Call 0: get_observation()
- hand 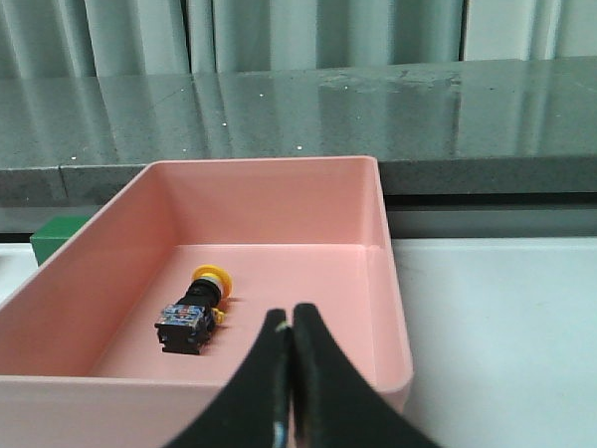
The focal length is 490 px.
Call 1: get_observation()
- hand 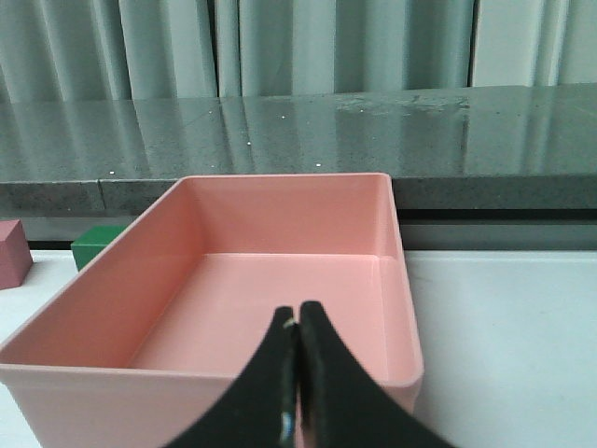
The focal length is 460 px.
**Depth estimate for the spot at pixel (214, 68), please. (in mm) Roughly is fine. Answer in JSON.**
{"answer_mm": 1116}

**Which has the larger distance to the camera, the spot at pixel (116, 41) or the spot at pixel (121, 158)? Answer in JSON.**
{"answer": "spot at pixel (116, 41)"}

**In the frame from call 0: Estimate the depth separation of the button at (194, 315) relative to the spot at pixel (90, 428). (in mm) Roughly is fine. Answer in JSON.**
{"answer_mm": 136}

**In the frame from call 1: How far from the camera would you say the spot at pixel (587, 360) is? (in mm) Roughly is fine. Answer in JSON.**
{"answer_mm": 368}

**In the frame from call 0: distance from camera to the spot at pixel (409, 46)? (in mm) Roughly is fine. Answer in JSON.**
{"answer_mm": 1057}

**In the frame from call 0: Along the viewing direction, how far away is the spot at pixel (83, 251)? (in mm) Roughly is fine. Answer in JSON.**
{"answer_mm": 375}

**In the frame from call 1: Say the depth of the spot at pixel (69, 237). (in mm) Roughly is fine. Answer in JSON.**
{"answer_mm": 598}

